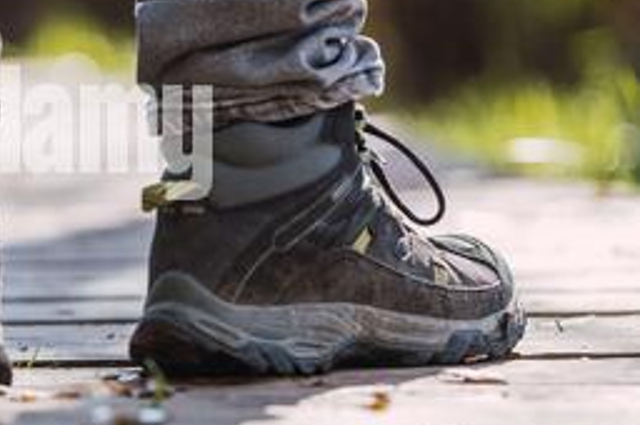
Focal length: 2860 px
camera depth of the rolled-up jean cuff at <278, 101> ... 1.79 m
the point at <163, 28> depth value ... 1.79 m
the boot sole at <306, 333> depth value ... 1.81 m
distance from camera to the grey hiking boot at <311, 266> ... 1.82 m
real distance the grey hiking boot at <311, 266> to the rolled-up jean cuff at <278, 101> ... 0.11 m
